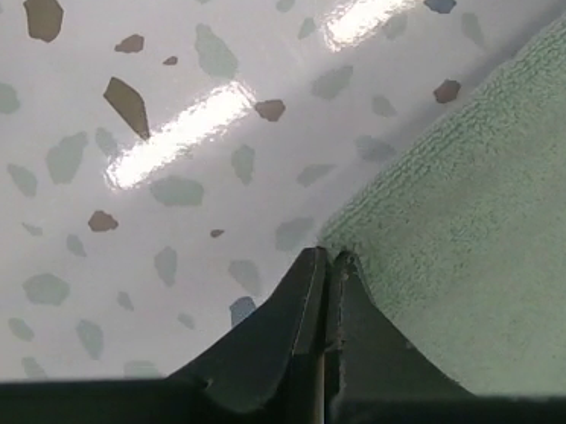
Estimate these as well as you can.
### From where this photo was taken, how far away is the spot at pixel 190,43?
8.6 in

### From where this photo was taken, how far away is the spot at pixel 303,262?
5.2 in

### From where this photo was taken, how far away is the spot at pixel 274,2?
8.4 in

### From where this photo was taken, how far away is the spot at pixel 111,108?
9.0 in

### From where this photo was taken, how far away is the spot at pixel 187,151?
9.0 in

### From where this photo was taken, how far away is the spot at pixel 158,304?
9.6 in

